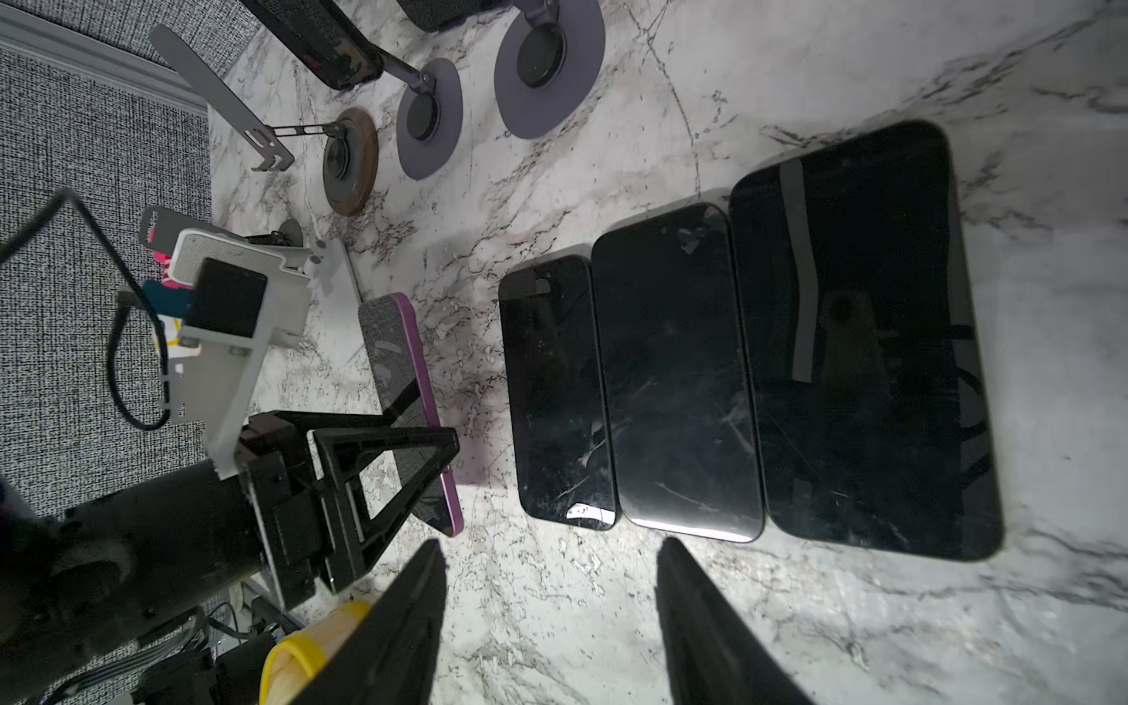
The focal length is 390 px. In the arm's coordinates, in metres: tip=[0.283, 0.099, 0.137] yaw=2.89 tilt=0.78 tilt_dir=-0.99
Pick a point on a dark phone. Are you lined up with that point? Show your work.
Dark phone: at (679, 409)
Where the gripper would land if lowered vertically: (687, 456)
Offset right in the picture ~ -0.003 m
Offset up in the picture ~ 0.021 m
Picture right, in the arm's axes = (cos(yaw), sin(yaw)) = (cos(2.89), sin(2.89)) = (-0.969, 0.249)
Picture up, in the arm's axes = (-sin(yaw), cos(yaw)) = (-0.249, -0.969)
Move = offset right * picture right + offset up * picture up = -0.003 * (-0.969, 0.249) + 0.021 * (-0.249, -0.969) = (-0.002, -0.021) m
New position = tip + move = (0.283, 0.099) + (-0.002, -0.021) = (0.281, 0.078) m
Length of the move = sqrt((-0.002)**2 + (-0.021)**2) = 0.021 m
Lined up (within 0.02 m)? 0.021 >= 0.02, so no
